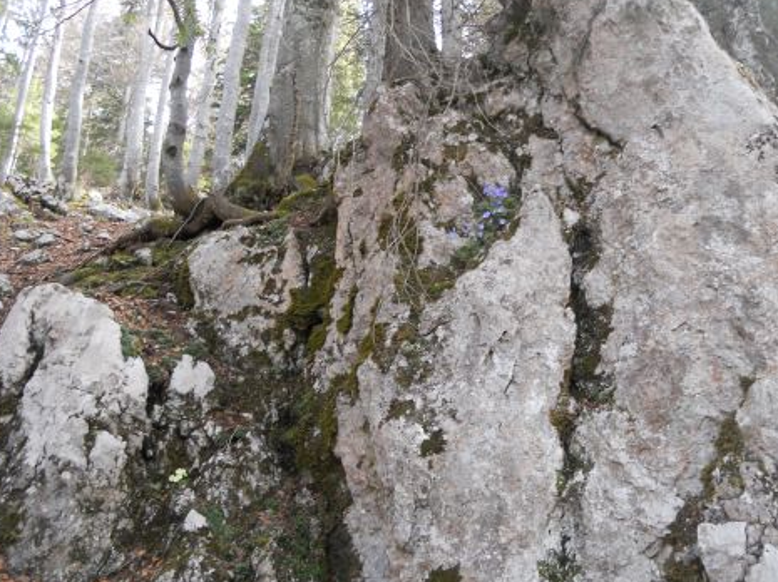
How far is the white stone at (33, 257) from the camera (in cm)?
719.9
